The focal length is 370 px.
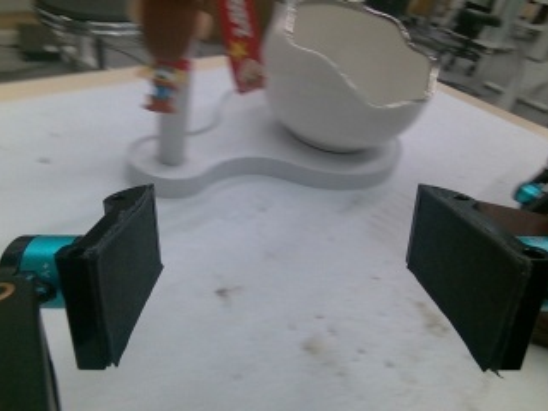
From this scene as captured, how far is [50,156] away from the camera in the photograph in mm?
245

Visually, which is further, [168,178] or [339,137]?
[339,137]

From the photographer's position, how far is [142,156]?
0.801 ft

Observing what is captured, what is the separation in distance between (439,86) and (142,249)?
594 millimetres

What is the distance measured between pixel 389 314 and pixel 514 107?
10.049ft

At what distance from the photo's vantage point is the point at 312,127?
27.9 centimetres

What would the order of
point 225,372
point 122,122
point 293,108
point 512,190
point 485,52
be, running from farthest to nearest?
point 485,52
point 512,190
point 122,122
point 293,108
point 225,372

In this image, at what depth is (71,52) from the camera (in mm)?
1734

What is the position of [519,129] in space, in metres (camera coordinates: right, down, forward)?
(0.316, -0.098, 0.496)

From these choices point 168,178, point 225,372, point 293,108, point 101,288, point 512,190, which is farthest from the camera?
point 512,190

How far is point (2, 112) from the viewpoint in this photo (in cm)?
27.4

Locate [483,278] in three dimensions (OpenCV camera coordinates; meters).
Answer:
(0.044, 0.015, 0.080)

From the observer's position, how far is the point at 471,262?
0.275 feet

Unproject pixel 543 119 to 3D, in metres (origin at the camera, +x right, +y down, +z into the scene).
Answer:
(1.811, -0.583, 2.595)

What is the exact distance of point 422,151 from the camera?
0.378m

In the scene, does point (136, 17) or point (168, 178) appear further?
point (168, 178)

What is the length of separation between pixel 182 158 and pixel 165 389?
0.146m

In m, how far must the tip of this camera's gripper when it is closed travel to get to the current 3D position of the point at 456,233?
0.047

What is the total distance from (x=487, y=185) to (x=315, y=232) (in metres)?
0.201

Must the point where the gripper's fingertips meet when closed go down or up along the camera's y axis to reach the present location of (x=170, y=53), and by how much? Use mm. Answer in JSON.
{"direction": "up", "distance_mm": 79}

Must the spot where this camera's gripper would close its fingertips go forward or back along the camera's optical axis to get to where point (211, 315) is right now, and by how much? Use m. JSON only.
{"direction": "forward", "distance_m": 0.067}

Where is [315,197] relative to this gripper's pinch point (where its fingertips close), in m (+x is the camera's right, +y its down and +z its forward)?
(0.028, -0.013, 0.162)

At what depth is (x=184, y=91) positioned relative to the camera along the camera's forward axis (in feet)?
0.707

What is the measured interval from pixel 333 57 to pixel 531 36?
14.171ft

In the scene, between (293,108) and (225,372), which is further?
(293,108)

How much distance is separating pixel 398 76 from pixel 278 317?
0.238 meters

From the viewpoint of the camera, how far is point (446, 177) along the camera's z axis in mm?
346
